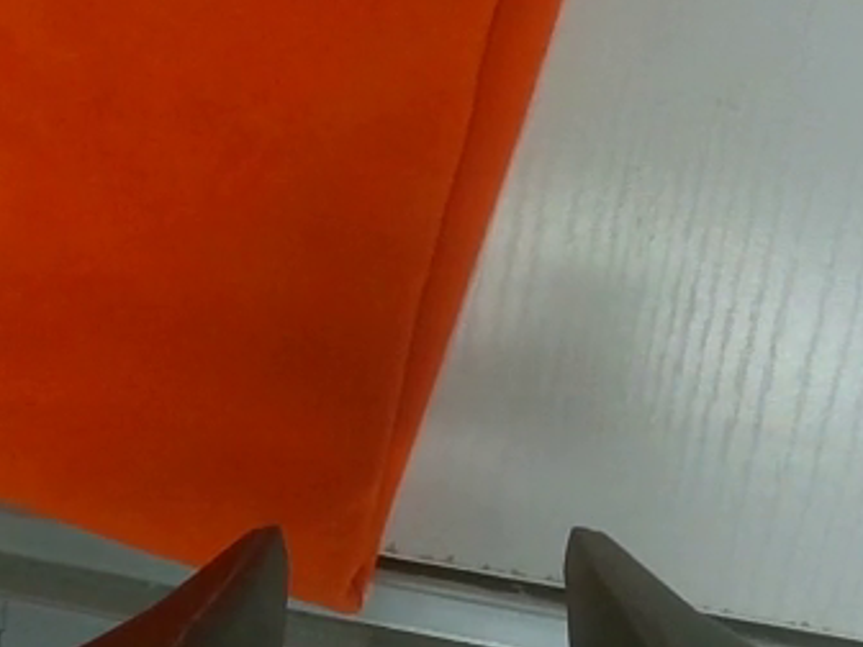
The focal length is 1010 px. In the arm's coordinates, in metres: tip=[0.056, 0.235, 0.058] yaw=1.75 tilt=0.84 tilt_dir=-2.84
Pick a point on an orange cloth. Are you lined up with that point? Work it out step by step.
Orange cloth: pixel (70, 157)
Where the gripper would land if it went straight down: (469, 503)
Error right in the picture ~ -0.077 m
Error up in the picture ~ 0.068 m
Picture right, in the arm's axes = (cos(yaw), sin(yaw)) = (cos(1.75), sin(1.75)) = (-0.178, 0.984)
Picture up, in the arm's axes = (-sin(yaw), cos(yaw)) = (-0.984, -0.178)
Move = error right * picture right + error up * picture up = -0.077 * (-0.178, 0.984) + 0.068 * (-0.984, -0.178) = (-0.053, -0.088) m
Goal = tip + move = (0.056, 0.235) + (-0.053, -0.088) = (0.003, 0.147) m
Distance to move = sqrt((-0.053)**2 + (-0.088)**2) = 0.103 m
Lined up (within 0.02 m)? 0.103 >= 0.02, so no
